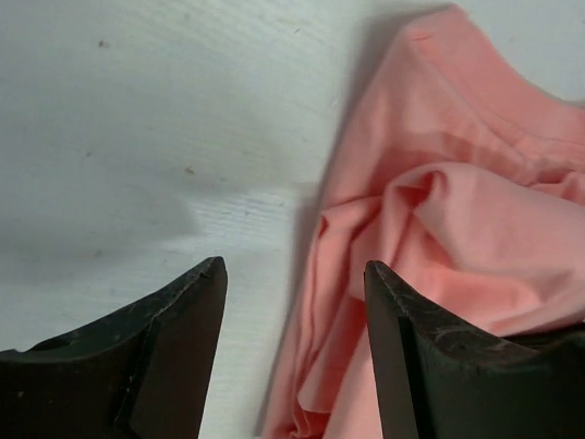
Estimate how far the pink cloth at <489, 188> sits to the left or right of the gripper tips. Right: 8.6 cm
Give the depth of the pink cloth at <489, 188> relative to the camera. 19.2 cm
